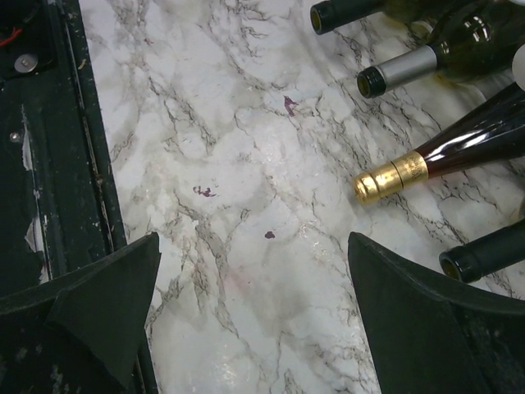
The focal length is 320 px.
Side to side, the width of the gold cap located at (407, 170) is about 0.027 m.
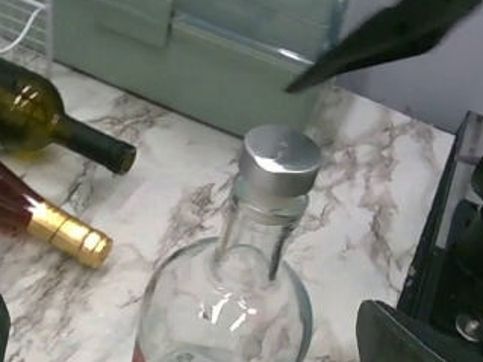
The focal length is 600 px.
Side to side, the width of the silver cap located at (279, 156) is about 0.030 m.
